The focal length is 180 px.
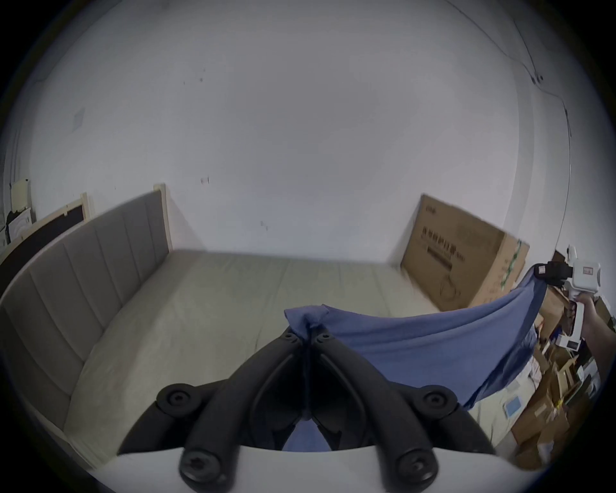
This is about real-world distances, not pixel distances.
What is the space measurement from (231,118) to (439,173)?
1.270 meters

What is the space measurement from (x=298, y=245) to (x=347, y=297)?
16.32 inches

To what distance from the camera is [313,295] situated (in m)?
0.787

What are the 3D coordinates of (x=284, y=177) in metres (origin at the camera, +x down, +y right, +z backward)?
(-0.355, -0.123, -0.872)

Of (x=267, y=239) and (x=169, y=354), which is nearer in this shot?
(x=169, y=354)

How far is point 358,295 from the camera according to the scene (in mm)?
832

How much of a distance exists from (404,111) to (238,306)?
1291 mm

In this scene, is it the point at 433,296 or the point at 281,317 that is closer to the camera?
the point at 281,317

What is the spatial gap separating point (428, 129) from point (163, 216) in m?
1.641

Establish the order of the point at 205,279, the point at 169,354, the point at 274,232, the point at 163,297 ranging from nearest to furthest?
1. the point at 169,354
2. the point at 163,297
3. the point at 205,279
4. the point at 274,232

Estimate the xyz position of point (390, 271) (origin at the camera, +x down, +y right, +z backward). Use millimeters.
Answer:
(156, 532, -1093)

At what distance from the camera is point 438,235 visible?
0.837m

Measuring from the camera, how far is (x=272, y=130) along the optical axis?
75.8cm

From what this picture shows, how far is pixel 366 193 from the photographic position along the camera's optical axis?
3.147ft

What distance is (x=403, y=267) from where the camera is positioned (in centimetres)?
111.9

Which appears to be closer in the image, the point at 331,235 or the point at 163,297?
the point at 163,297

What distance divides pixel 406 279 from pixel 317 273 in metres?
0.568

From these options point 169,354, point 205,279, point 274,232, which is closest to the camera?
point 169,354

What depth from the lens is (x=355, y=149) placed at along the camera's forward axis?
2.767 ft

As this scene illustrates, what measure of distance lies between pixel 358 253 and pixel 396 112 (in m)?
0.892

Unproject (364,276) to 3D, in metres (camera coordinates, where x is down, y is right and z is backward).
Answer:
(0.168, 0.318, -0.993)

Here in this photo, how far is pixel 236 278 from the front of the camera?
0.802 m

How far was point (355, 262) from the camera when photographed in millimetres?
1133
